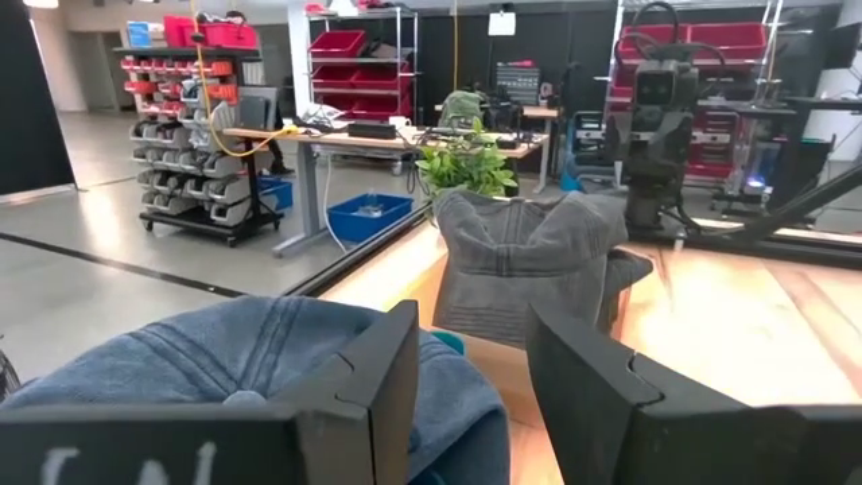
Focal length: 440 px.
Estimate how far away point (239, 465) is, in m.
0.036
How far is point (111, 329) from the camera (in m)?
2.041
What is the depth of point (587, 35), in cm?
394.8
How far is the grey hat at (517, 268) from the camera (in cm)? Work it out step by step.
Real span ≈ 18.8 cm
Endpoints: (446, 267), (648, 272)
Span in pixels = √((648 - 446)² + (272 - 267)²) = 202 px
Distance from the camera = focal length × real span / span in pixels = 440 × 18.8 / 202 = 41.0 cm
